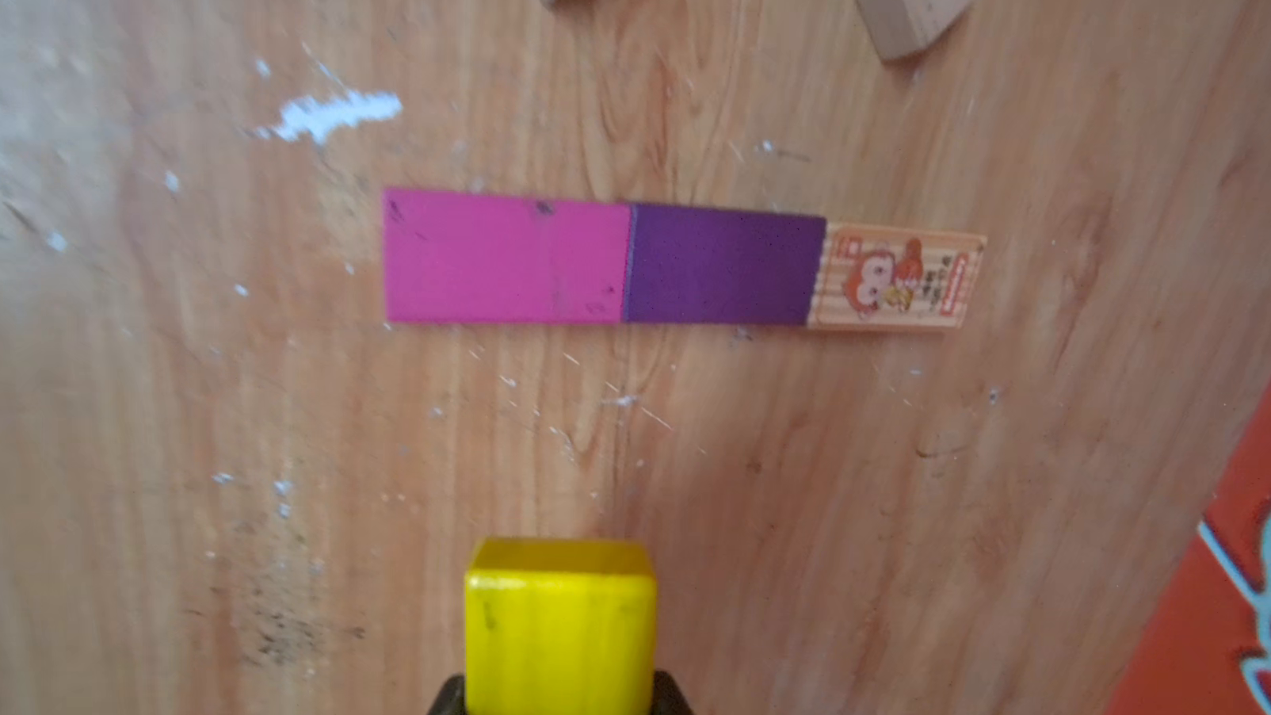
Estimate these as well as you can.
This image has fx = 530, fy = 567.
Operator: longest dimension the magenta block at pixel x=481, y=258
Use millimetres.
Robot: 61 mm
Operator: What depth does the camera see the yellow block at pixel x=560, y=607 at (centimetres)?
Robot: 7 cm
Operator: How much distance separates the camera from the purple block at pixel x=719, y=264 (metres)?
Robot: 0.15 m
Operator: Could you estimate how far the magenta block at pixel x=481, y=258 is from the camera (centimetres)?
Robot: 13 cm
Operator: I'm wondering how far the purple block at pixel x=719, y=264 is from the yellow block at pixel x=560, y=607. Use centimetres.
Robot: 11 cm
